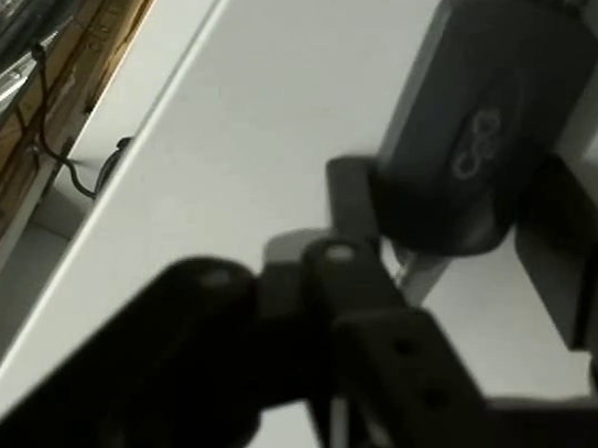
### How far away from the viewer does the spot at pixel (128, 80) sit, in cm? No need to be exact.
51

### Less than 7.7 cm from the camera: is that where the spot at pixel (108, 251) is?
No.

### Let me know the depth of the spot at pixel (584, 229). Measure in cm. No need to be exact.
14

